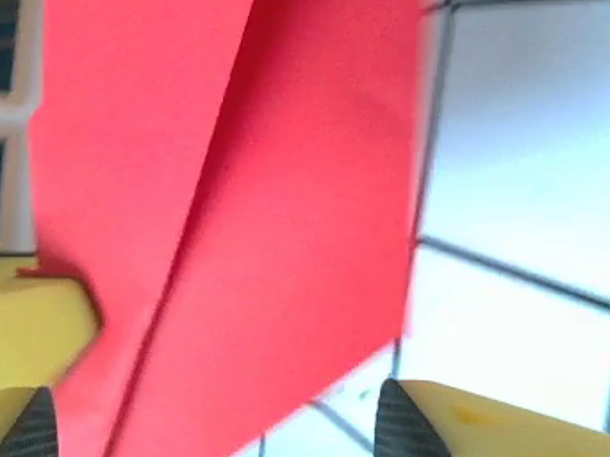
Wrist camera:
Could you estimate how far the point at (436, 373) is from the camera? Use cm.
about 30.6 centimeters
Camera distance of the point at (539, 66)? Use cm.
about 26.3 centimeters
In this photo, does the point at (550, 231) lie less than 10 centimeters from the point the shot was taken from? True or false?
false
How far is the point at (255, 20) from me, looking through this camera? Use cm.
about 14.3 centimeters
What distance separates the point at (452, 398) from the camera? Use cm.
about 8.7 centimeters
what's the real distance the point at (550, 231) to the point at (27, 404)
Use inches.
about 8.4 inches
